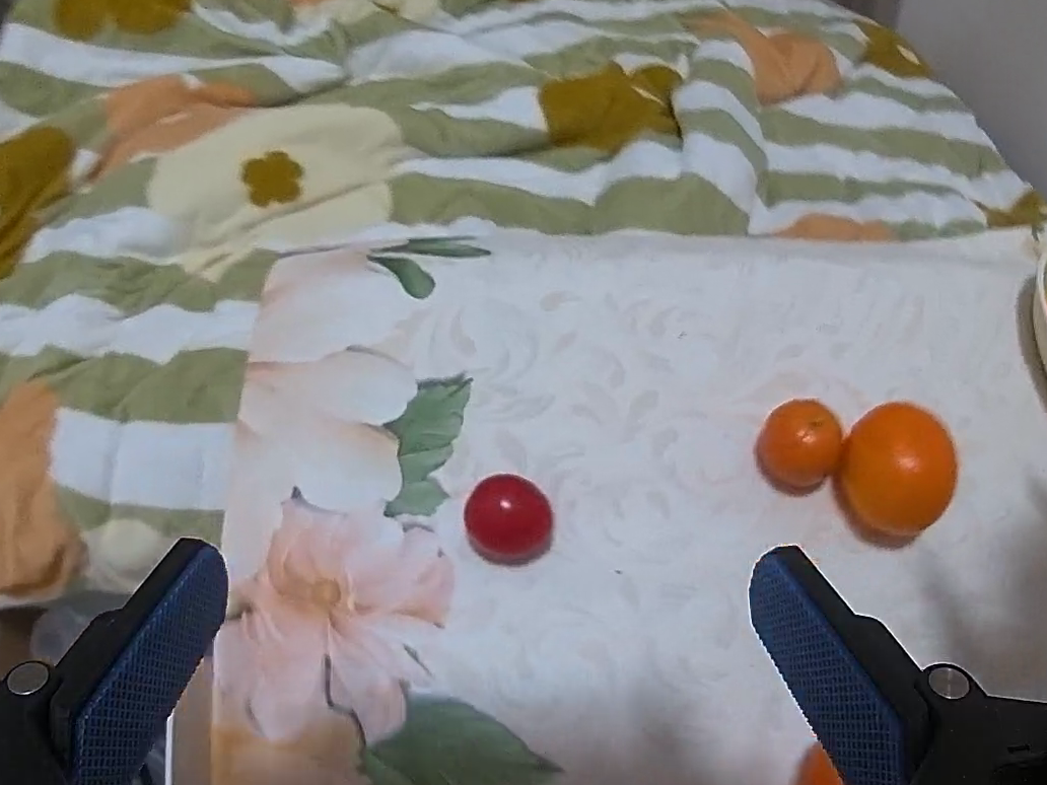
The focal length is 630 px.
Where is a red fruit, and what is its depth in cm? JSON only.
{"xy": [504, 514], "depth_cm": 21.7}
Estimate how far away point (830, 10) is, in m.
0.940
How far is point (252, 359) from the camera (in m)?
0.277
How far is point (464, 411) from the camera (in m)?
0.268
